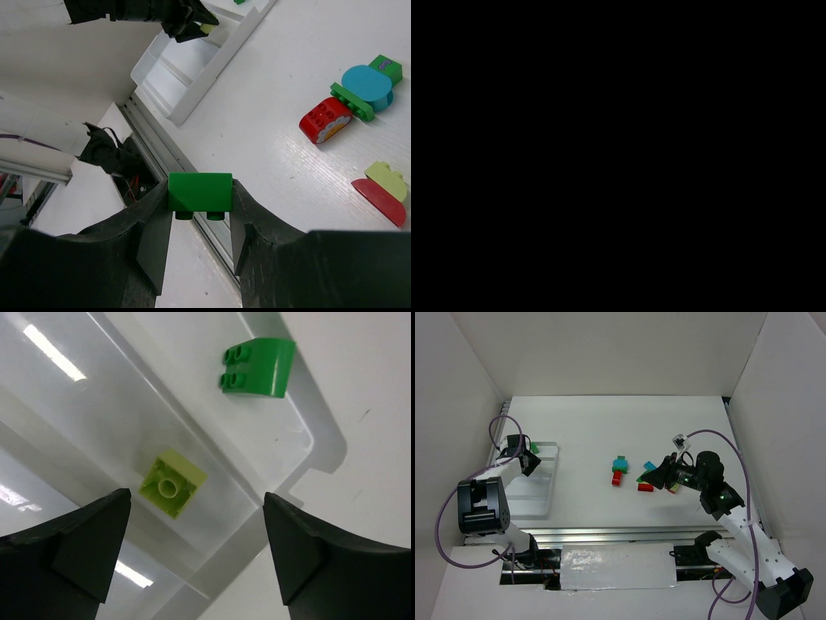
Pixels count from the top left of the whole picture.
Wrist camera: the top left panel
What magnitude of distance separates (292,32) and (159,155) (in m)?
0.376

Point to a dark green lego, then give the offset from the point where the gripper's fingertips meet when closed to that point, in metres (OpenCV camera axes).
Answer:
[200,190], offset (0.000, 0.000, -0.022)

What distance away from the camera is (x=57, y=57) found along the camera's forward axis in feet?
2.142

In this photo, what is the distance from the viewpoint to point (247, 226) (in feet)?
0.260

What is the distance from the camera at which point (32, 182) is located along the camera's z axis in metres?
1.044

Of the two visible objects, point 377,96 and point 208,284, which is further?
point 208,284

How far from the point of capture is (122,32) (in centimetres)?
69.9

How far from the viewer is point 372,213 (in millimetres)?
295

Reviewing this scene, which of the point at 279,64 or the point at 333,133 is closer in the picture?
the point at 333,133

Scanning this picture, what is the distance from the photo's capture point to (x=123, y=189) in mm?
621

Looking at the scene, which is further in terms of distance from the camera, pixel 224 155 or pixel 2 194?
pixel 2 194

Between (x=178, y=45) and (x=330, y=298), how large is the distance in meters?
0.718

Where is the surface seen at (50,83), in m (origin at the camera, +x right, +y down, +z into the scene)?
(-0.436, -0.188, 0.676)

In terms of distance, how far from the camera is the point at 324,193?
0.335 meters

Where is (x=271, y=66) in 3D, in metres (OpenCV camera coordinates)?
(0.110, -0.157, 0.460)

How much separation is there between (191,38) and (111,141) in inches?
10.96

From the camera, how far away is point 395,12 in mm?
353

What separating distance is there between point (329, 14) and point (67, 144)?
20.50 inches
